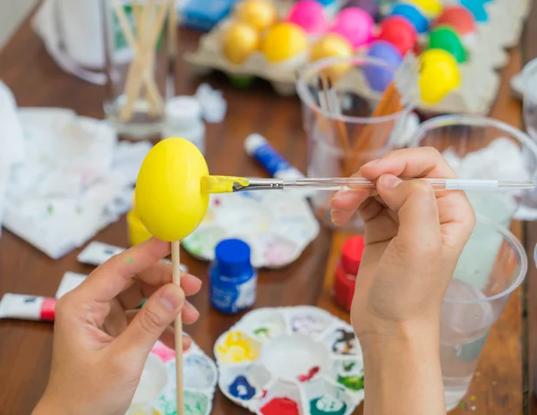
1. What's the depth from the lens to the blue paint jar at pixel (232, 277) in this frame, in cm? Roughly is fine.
about 77 cm
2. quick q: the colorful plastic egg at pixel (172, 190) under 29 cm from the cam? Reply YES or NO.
NO
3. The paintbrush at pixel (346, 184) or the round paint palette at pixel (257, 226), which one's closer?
the paintbrush
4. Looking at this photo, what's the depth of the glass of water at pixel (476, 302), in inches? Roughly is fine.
about 27 in
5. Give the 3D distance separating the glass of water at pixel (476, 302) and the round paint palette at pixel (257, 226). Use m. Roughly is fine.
about 0.23 m
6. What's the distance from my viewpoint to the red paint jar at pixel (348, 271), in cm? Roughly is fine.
about 80 cm
